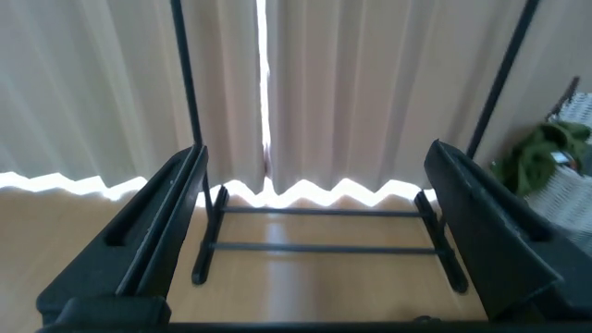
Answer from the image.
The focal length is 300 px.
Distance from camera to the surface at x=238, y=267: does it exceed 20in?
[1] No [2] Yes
2

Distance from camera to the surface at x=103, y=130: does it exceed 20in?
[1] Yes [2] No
1

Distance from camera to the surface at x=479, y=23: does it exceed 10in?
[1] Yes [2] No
1

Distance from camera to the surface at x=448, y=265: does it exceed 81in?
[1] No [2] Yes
1

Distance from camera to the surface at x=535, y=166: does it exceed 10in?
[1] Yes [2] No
1

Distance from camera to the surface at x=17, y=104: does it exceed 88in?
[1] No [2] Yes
1

